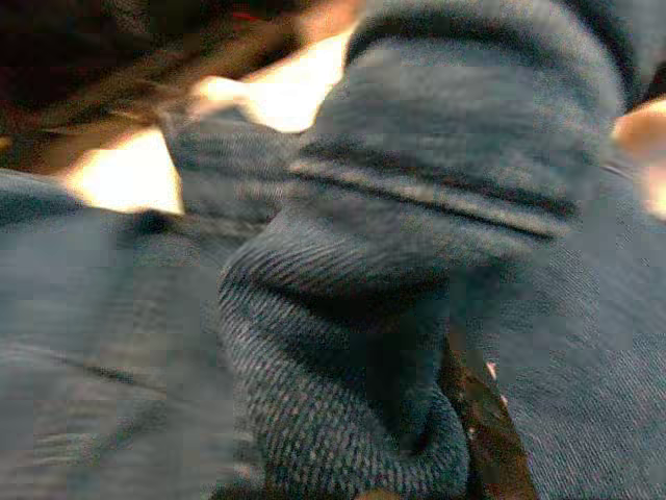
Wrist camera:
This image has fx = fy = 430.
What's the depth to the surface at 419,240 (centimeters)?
6.0 cm
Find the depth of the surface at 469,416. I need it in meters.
0.066 m
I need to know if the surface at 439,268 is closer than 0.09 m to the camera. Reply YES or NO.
YES
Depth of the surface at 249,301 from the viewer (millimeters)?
65 mm
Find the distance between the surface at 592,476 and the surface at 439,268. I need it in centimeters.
6.2 cm
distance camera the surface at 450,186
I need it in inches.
2.4 in
